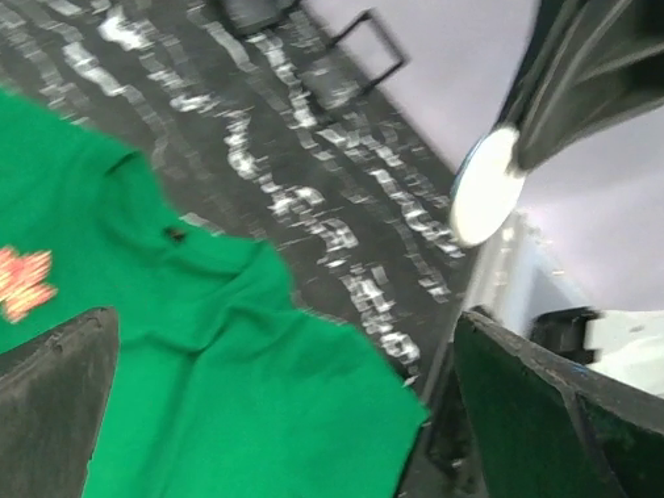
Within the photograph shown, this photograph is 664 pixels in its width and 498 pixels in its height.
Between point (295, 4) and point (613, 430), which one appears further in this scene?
point (295, 4)

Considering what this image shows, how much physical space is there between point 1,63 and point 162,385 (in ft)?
0.848

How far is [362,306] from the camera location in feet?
1.792

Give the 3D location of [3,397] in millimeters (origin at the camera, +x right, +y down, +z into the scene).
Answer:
(-53, 24, 88)

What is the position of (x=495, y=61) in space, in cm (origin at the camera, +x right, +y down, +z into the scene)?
(18.1, -21.0, 64.9)

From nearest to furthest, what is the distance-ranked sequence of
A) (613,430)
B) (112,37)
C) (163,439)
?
(613,430) < (163,439) < (112,37)

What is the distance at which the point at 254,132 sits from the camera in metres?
0.531

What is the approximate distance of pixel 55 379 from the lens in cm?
10.8

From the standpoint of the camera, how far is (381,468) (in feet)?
1.602

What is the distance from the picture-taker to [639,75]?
22.8 cm

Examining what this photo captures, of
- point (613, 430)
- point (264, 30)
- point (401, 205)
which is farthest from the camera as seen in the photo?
point (401, 205)

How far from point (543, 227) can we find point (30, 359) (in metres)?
0.773

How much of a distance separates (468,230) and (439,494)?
1.321ft

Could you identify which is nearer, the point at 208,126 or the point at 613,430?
the point at 613,430

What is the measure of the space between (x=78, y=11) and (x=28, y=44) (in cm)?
5.9

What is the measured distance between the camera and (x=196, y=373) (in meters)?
0.395

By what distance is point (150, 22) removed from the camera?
494 millimetres

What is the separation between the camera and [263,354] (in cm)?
43.6

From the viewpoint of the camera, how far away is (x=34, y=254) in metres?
0.357

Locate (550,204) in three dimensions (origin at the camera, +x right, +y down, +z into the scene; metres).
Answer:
(0.283, -0.058, 0.762)

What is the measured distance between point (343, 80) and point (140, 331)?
0.389 m

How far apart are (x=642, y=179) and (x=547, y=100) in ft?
1.886

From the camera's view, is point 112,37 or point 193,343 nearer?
point 193,343
